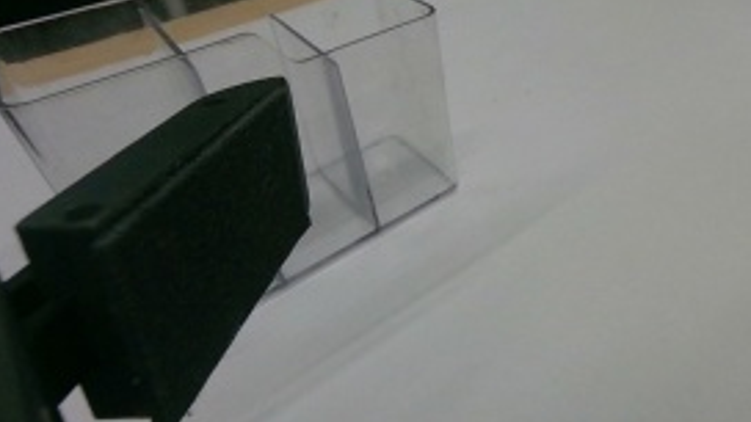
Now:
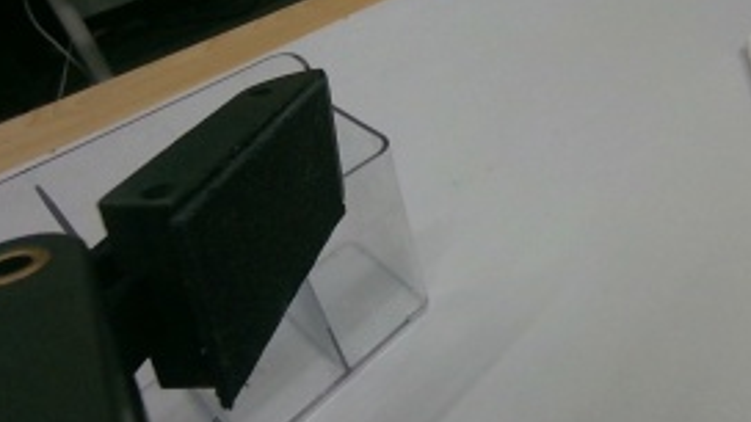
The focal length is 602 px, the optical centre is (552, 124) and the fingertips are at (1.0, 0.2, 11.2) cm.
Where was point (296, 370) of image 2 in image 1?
[334, 219]
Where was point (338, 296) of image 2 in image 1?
[378, 172]
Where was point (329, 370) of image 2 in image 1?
[363, 227]
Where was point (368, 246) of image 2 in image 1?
[409, 140]
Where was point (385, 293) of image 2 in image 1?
[419, 176]
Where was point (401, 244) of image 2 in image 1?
[440, 140]
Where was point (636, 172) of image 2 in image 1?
[667, 106]
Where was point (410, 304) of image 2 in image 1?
[440, 186]
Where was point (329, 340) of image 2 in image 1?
[368, 202]
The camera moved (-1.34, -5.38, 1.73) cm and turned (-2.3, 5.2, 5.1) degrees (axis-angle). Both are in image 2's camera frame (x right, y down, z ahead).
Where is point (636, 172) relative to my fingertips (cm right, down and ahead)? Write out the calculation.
Same point in image 1: (667, 106)
Lens distortion: small
With the camera's turn undone = (667, 106) rotated by (2.3, -5.2, -5.1) degrees = (608, 75)
Parallax in y = 75 - 172 = -97 px
Pixels from centre = 75 - 124 = -49 px
Depth = (focal length · move down - pixels from centre · move ahead) / parallax = (602 · (-5.38) - (-49) · 1.73) / (-97) = (-3238.76 - (-84.77)) / (-97) = -3153.99 / (-97) = 32.5 cm
Right of the camera = (x - centre x) · depth / focal length = (636 - 552) · 32.5 / 602 = 4.5 cm
Down from the camera = (y - centre y) · depth / focal length = (172 - 124) · 32.5 / 602 = 2.6 cm
Offset = (right, down, depth) - fingertips = (4.5, 2.6, 32.5) - (1.0, 0.2, 11.2) = (3.5, 2.4, 21.3) cm
Between the fingers? no
